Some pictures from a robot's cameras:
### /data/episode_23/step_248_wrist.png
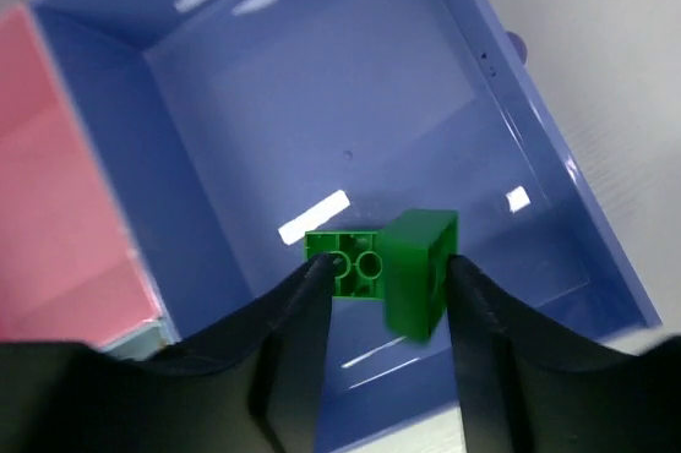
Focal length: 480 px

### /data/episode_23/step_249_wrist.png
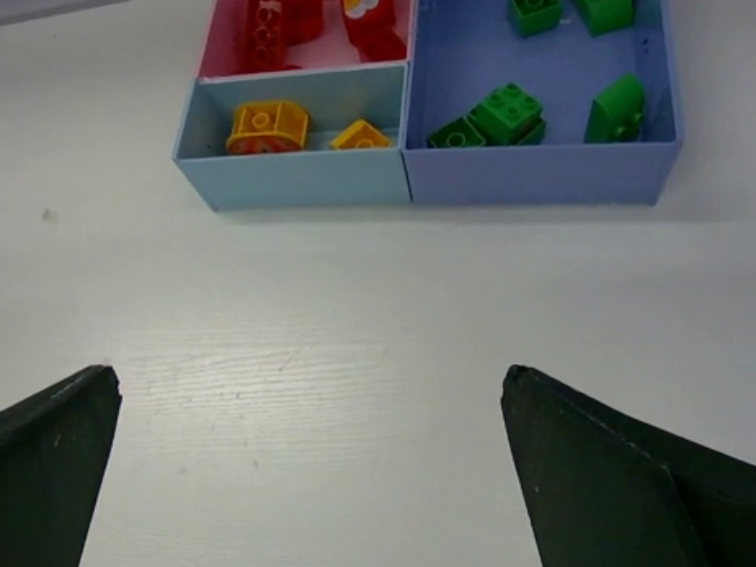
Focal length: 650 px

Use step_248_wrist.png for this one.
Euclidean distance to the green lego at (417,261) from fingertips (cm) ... 1.3
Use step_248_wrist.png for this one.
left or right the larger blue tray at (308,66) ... left
